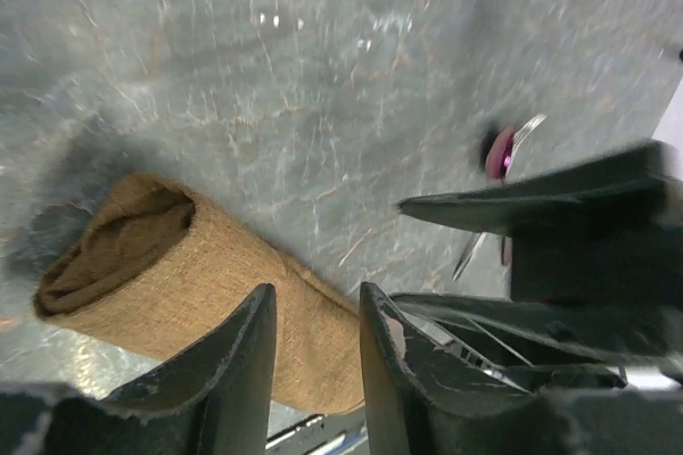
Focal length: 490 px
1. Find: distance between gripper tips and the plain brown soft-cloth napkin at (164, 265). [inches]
~2.4 inches
